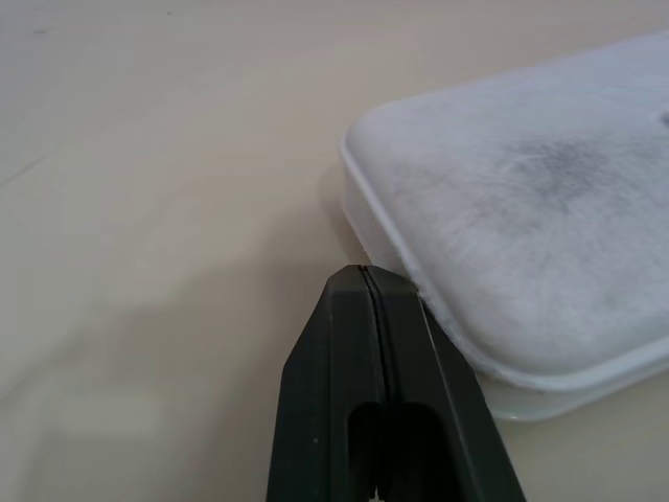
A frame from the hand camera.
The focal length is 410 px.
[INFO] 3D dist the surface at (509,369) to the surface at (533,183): 1.6 in
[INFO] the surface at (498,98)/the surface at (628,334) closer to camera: the surface at (628,334)
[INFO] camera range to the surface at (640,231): 3.0 in
